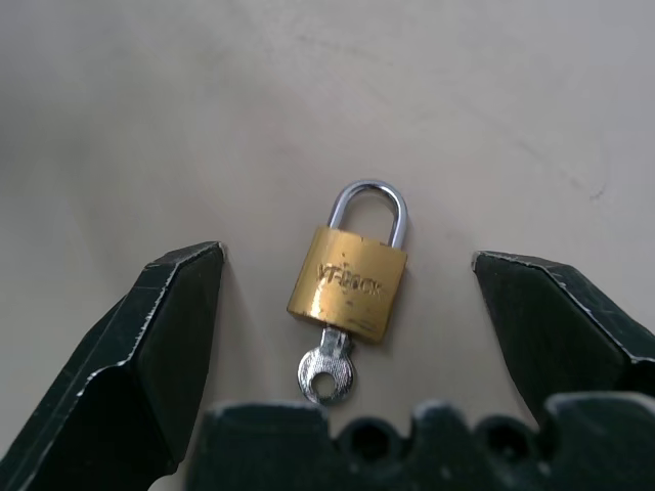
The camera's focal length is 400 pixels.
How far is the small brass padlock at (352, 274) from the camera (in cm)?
10.1
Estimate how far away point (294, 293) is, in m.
0.097
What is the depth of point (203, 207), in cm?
11.1
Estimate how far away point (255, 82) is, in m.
0.126
